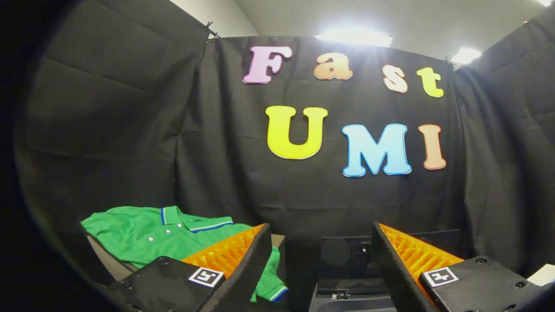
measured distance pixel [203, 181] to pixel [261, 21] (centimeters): 254.7
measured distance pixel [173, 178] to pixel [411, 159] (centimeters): 124.7
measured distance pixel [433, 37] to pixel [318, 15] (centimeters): 163.6
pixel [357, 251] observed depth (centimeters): 40.1
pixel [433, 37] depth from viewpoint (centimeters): 169.6
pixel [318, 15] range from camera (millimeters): 1979
